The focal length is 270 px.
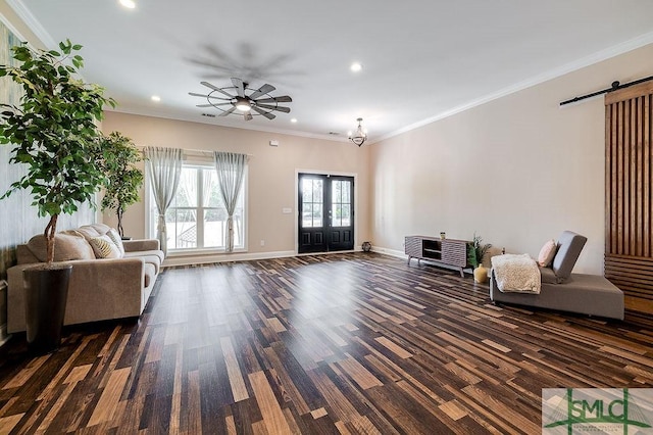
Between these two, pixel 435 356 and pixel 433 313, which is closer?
pixel 435 356

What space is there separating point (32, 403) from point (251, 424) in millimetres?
1413

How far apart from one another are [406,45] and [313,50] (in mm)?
1165

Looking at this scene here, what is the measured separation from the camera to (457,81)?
432 cm

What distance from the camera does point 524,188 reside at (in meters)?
4.38

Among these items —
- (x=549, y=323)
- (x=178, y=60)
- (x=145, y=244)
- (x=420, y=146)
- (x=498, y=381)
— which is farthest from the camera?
(x=420, y=146)

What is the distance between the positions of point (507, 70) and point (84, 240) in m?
6.14

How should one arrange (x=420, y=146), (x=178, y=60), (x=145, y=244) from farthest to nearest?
(x=420, y=146) → (x=145, y=244) → (x=178, y=60)

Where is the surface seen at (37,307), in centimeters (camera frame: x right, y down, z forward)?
(-239, 75, 223)

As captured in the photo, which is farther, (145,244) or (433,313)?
(145,244)

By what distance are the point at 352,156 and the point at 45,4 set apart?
631 centimetres

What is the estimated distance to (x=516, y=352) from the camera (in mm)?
2311

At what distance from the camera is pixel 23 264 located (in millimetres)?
2621

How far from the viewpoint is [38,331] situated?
2234mm

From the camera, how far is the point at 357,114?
586 cm

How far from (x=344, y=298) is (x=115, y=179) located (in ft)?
14.4

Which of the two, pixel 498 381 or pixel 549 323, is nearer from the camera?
pixel 498 381

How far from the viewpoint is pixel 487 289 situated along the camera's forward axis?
417 centimetres

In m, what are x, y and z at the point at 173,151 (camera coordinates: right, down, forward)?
(-3.27, -1.41, 5.79)

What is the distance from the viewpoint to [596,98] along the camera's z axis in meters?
3.60

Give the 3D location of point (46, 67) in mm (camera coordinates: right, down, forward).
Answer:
(-2208, -1178, 2131)

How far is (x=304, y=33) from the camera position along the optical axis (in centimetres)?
313

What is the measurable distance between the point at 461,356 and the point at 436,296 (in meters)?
1.63
